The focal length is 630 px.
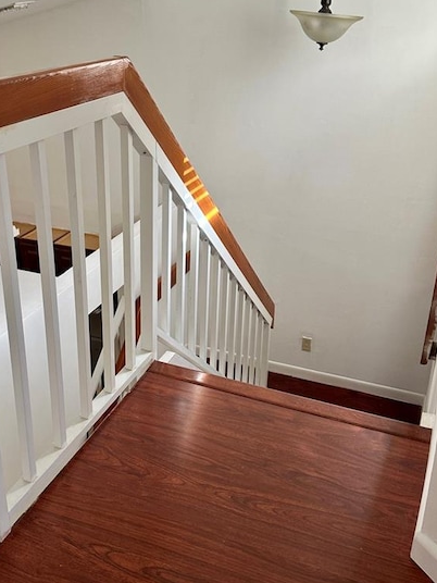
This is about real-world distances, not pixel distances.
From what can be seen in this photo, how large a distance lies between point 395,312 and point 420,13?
5.92ft

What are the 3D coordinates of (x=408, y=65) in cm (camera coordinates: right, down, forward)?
(104, -125, 353)

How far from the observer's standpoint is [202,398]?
1709mm

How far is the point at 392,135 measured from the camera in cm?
373

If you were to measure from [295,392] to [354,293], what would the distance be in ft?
2.79

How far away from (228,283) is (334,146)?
169 cm

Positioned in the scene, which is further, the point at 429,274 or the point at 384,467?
the point at 429,274

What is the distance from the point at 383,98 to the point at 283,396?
8.10 ft

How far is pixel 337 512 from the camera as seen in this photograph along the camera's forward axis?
4.55ft

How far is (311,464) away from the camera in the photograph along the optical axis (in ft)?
4.98

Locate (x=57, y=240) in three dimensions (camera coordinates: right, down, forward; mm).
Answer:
(-1146, -359, 4410)

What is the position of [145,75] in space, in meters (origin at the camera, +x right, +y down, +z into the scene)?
(-0.48, -1.40, 4.04)

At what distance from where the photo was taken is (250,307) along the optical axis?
294 cm

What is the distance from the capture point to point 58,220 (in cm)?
465

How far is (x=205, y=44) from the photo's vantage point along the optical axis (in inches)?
151

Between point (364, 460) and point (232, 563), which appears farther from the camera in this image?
point (364, 460)

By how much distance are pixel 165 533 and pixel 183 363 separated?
3.40ft

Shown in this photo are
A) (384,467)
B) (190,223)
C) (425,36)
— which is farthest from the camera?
(425,36)

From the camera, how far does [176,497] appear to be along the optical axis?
1390 millimetres

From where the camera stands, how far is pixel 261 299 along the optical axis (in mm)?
3046

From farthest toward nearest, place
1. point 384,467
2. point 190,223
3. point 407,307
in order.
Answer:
point 407,307 > point 190,223 > point 384,467

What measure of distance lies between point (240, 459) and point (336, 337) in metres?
3.01

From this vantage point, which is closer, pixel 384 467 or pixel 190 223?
pixel 384 467
